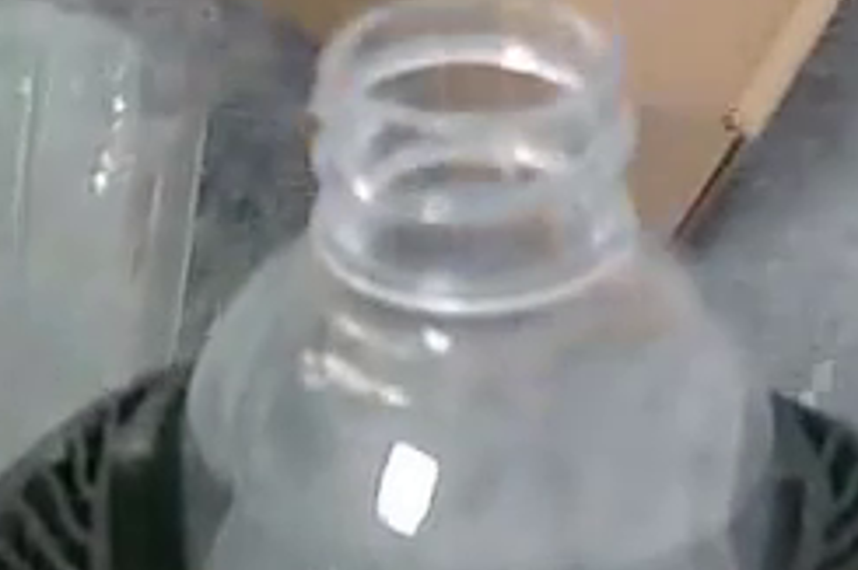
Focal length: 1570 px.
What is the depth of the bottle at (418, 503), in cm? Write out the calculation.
Actual span ≈ 4.1 cm
Edges: (190, 503), (751, 503)
Apparent span = 751 − 190 = 561 px
Depth = focal length × actual span / apparent span = 1570 × 4.1 / 561 = 11.5 cm
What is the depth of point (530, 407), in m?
0.11
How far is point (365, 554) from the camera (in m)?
0.11
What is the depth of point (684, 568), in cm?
11.2
